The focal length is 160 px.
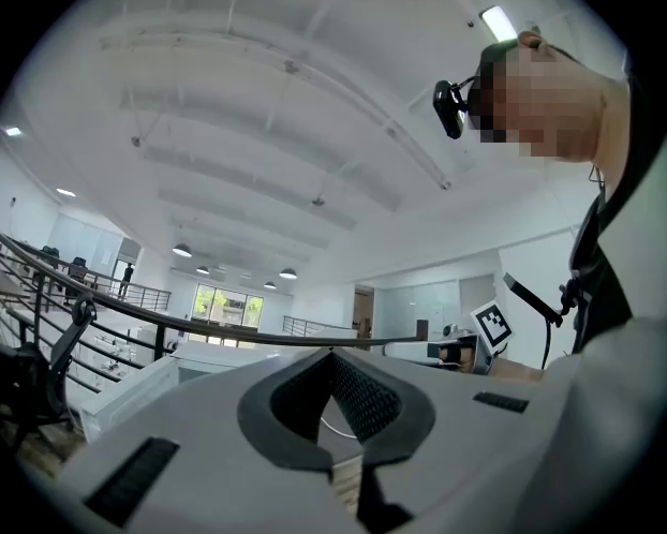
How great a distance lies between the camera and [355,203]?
12.101 feet

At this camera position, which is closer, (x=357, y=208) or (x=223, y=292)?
(x=357, y=208)

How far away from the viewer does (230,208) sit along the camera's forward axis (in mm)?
4073

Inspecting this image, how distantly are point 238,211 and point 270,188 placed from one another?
1.623m

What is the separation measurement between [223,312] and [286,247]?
4.239 metres

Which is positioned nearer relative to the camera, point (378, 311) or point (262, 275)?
point (378, 311)

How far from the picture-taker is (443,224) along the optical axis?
2441 millimetres

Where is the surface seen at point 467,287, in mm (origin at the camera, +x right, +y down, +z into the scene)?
(3406, 539, 3461)

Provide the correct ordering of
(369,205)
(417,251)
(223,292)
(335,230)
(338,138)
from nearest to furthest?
(338,138) < (417,251) < (369,205) < (335,230) < (223,292)

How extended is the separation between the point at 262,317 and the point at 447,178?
26.051 feet

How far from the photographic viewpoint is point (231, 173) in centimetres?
292.5

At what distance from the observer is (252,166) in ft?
9.171

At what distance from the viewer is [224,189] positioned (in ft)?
10.967

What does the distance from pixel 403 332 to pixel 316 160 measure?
4975 mm

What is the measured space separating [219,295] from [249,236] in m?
3.351

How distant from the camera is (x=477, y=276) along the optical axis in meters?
3.298

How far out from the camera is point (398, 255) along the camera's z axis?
10.261 feet

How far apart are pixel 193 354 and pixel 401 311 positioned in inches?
205.04

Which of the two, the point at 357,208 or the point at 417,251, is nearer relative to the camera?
the point at 417,251

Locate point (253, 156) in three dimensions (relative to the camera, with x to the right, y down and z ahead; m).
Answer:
(-1.510, -2.106, 2.537)

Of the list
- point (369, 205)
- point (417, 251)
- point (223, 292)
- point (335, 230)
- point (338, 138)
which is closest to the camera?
point (338, 138)

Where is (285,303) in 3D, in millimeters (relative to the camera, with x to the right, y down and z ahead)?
(-2259, 1761, 7434)

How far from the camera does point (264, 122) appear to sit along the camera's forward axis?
1876 mm
